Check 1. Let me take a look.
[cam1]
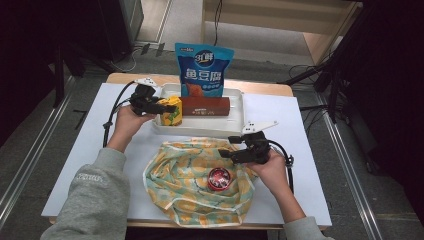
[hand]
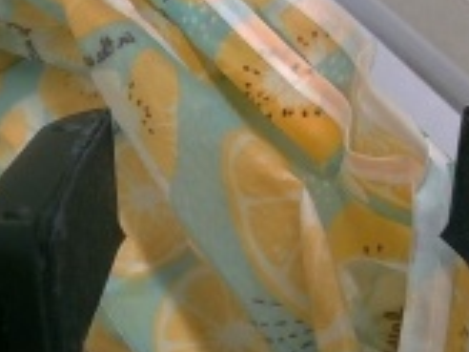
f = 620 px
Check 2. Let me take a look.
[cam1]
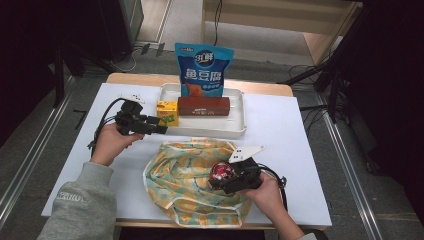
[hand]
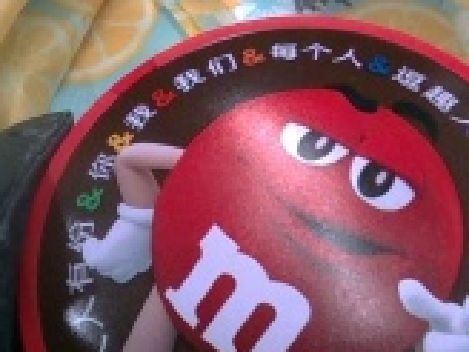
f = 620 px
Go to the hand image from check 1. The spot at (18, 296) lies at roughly 7.2 centimetres from the camera.
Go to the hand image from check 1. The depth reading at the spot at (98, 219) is 9.1 centimetres.
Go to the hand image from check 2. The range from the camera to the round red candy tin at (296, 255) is 7.3 centimetres.
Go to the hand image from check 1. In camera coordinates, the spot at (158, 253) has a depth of 20.2 centimetres.
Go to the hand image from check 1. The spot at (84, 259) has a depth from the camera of 8.3 centimetres.
